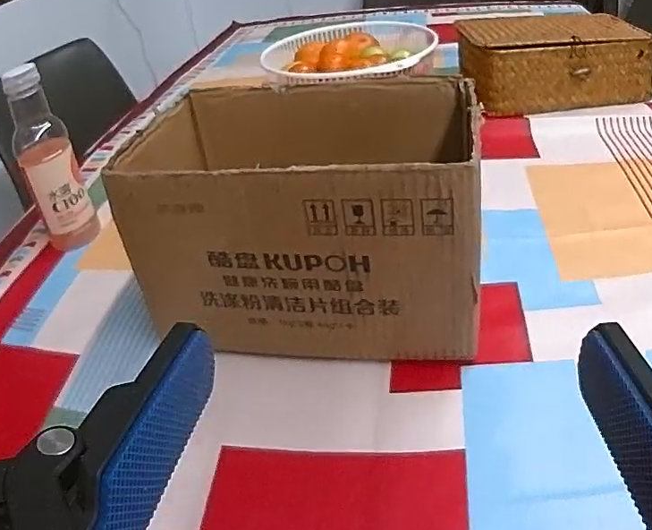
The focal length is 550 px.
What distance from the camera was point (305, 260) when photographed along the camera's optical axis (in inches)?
12.93

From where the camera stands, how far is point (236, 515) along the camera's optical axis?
0.985 ft

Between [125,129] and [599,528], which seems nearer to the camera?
[599,528]

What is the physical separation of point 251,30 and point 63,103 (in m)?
0.49

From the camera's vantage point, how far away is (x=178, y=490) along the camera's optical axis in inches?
12.48

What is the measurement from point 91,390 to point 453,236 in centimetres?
29.2

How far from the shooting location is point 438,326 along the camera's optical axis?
13.46 inches

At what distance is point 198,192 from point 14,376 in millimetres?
256

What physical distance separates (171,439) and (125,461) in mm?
19

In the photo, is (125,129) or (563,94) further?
(125,129)

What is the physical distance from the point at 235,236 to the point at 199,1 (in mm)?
2080

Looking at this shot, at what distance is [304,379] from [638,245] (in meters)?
0.30

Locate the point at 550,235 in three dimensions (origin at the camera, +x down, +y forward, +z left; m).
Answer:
(-0.023, 0.454, -0.195)

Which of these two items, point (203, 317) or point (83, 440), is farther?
point (203, 317)

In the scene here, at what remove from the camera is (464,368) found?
360 millimetres

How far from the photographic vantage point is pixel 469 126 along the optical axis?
31.4 cm

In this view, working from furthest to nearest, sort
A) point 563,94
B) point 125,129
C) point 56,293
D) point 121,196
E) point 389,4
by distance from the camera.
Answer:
point 389,4 > point 125,129 > point 563,94 > point 56,293 > point 121,196

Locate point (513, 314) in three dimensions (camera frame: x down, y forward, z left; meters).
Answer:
(0.039, 0.391, -0.137)

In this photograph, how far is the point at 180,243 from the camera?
1.126 ft

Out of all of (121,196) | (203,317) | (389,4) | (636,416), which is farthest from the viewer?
(389,4)

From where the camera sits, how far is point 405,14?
1169 millimetres

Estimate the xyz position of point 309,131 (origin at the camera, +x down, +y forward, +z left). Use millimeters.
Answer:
(-106, 432, 14)

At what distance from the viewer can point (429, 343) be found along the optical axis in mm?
353
